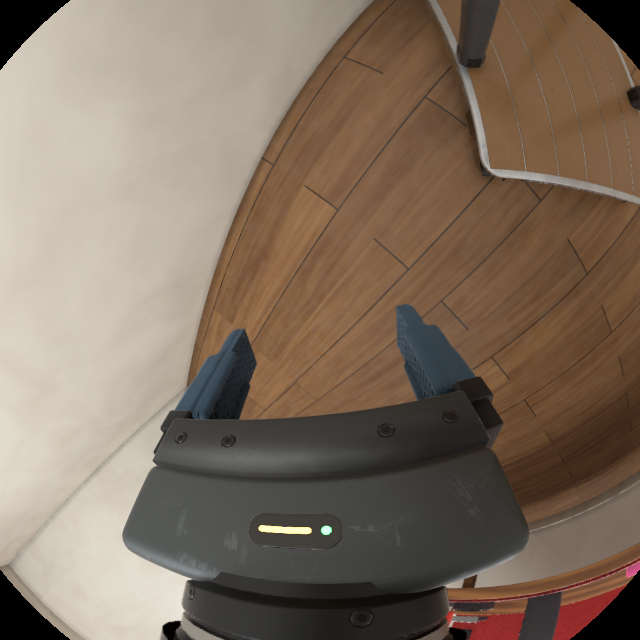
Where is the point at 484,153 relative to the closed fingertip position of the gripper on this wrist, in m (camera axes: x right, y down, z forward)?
(0.348, -0.364, 0.197)

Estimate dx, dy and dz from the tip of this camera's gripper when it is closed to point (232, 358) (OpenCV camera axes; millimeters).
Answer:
(-47, 10, -31)

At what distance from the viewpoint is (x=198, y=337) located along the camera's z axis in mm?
1377

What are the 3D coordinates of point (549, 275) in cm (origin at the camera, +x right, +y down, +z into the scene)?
(67.5, -13.1, 48.6)

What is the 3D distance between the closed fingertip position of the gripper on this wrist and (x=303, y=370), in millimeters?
967

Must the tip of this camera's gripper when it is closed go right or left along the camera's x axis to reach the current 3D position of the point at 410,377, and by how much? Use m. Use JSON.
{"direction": "right", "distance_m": 0.045}

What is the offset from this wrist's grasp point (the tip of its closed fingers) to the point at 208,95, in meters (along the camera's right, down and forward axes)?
(-0.253, -0.517, 0.191)

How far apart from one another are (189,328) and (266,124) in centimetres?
107.1

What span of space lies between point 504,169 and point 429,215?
0.262 meters

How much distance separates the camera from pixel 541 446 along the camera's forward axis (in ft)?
2.337

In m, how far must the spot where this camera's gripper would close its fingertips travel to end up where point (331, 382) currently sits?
0.939

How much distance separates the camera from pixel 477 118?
0.315m

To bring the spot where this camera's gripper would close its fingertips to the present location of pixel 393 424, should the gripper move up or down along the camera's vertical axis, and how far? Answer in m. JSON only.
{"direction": "down", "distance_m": 0.017}

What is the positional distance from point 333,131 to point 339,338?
71.7 centimetres

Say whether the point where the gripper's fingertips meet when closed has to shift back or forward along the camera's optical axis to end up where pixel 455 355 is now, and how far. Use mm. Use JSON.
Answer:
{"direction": "back", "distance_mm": 64}

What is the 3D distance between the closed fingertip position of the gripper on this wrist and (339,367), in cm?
86.1

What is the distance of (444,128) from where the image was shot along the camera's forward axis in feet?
1.469

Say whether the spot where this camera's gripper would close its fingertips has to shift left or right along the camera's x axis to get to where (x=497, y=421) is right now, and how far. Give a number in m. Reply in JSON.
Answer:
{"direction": "right", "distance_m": 0.054}

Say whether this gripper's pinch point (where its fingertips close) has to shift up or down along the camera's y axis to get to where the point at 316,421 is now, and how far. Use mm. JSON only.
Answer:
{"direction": "down", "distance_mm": 17}

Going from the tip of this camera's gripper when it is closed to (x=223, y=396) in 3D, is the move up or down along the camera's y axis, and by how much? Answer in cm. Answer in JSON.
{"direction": "down", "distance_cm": 2.7}
